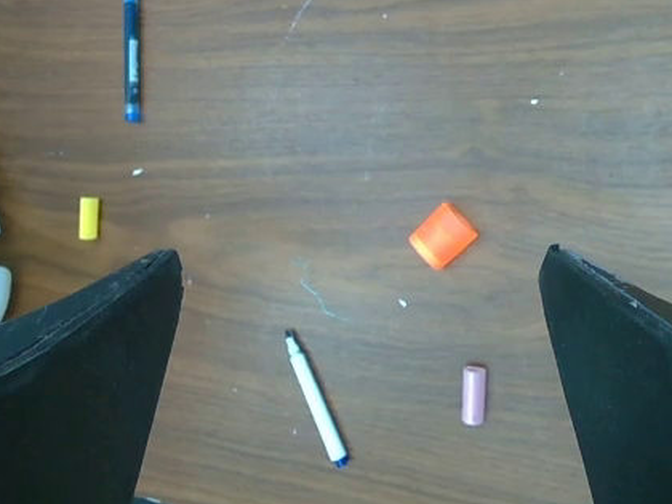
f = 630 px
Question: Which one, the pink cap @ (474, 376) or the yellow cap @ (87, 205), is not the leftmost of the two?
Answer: the pink cap

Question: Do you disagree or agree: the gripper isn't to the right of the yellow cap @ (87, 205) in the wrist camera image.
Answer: disagree

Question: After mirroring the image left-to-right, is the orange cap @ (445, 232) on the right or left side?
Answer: left

